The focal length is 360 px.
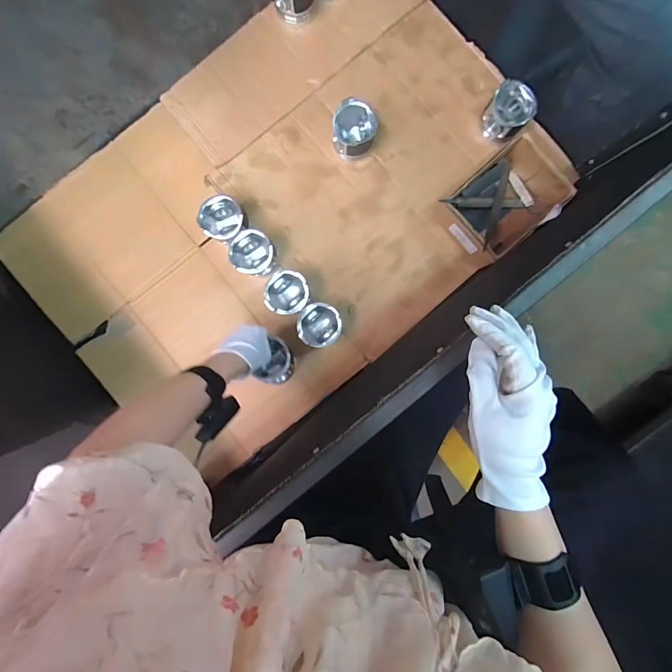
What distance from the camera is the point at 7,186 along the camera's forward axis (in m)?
0.663

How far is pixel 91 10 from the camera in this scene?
0.527 m

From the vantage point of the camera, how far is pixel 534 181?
69.5 cm

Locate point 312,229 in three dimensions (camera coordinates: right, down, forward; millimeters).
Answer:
(-48, -221, 738)

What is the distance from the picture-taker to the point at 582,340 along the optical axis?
42.53 inches

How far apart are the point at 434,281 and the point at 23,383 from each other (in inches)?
33.04

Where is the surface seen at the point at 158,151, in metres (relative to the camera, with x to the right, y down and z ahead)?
(-0.370, -0.384, 0.743)

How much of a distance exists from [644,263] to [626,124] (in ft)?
1.981

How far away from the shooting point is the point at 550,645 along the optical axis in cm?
29.4

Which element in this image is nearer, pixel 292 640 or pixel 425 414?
pixel 292 640

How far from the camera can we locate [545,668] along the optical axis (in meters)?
0.291

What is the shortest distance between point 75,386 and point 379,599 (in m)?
0.814

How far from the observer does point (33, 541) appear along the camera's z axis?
205mm

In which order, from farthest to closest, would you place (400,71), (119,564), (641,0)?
(400,71) → (641,0) → (119,564)

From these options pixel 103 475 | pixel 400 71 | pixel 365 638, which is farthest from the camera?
pixel 400 71

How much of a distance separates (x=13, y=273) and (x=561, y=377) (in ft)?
4.720

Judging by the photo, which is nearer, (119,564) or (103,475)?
(119,564)

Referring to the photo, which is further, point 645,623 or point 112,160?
point 112,160

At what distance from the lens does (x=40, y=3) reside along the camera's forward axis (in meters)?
0.481

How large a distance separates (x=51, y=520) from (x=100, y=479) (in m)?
0.035

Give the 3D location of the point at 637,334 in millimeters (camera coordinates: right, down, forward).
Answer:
(879, -4, 1041)

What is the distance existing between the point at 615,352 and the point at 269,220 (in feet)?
3.466

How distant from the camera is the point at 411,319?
2.463 ft
